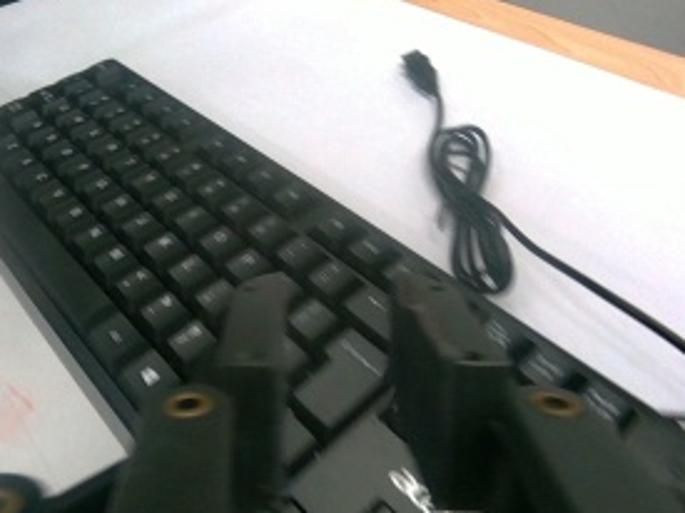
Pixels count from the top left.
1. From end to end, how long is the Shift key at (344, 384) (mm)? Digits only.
36
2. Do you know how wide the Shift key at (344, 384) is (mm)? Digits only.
19
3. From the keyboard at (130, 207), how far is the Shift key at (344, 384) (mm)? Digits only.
132
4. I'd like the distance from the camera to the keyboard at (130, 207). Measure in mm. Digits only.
246
